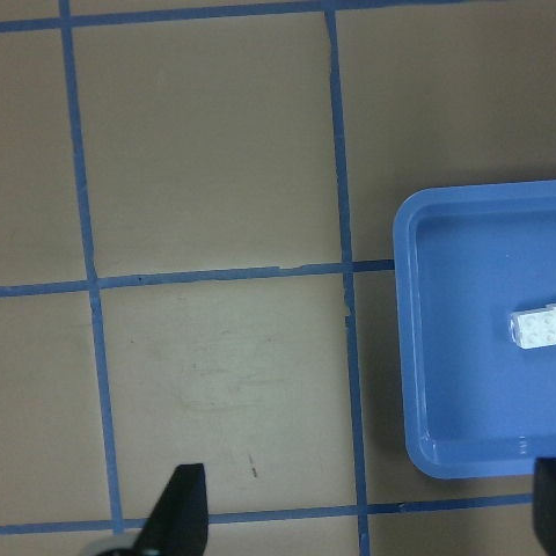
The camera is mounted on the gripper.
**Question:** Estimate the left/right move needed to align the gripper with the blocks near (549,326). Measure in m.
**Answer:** 0.191 metres to the right

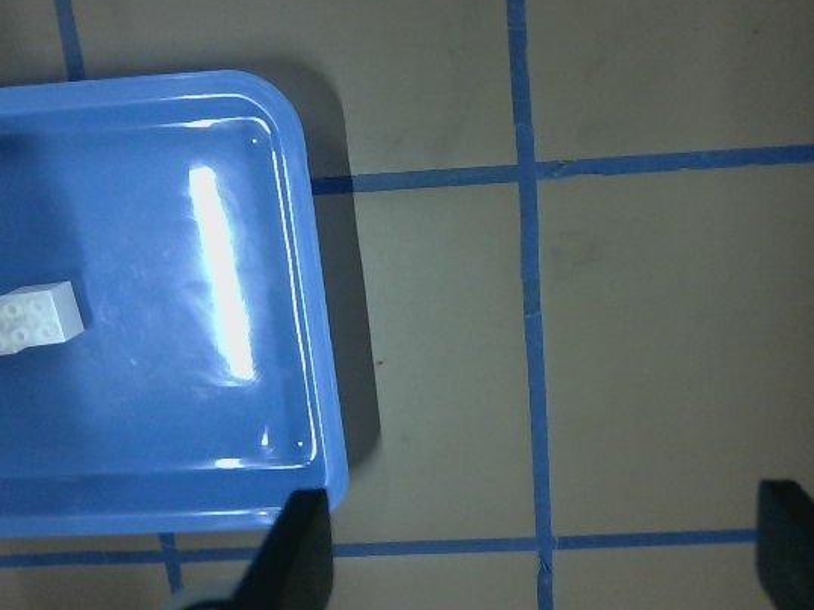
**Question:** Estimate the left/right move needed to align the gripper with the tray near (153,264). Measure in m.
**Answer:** 0.209 metres to the left

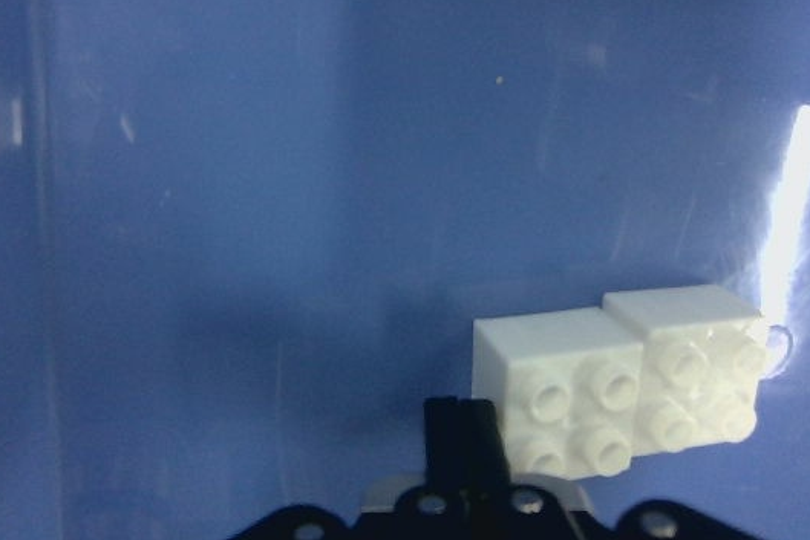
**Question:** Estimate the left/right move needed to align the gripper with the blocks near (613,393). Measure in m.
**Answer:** 0.033 metres to the right

